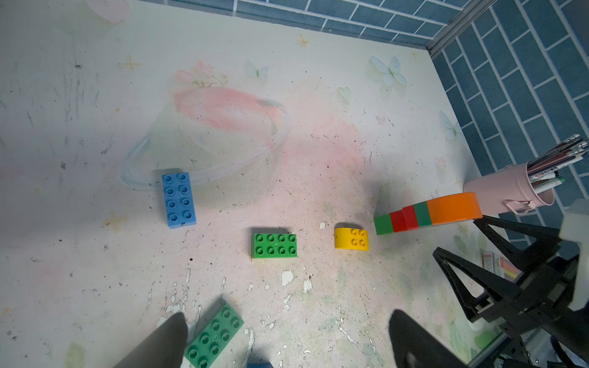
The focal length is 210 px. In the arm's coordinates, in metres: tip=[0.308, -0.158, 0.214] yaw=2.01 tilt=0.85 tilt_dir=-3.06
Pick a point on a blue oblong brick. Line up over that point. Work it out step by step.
Blue oblong brick: at (178, 200)
Spot straight below the gripper: (230, 284)
Gap right in the picture ≈ -0.074 m
Gap up in the picture ≈ 0.096 m
Picture right, in the arm's axes = (cos(yaw), sin(yaw)) = (cos(2.01), sin(2.01)) = (-0.425, 0.905)
Picture up, in the arm's axes = (-sin(yaw), cos(yaw)) = (-0.905, -0.425)
Move = gap right · picture right + gap up · picture up = -0.074 · (-0.425, 0.905) + 0.096 · (-0.905, -0.425) = (-0.055, -0.108) m
Goal = tip + move = (0.308, -0.158) + (-0.055, -0.108) = (0.253, -0.266) m
Length of the move = √((-0.055)² + (-0.108)²) = 0.121 m
Lined up before the move (within 0.02 m)? 0.121 ≥ 0.02, so no
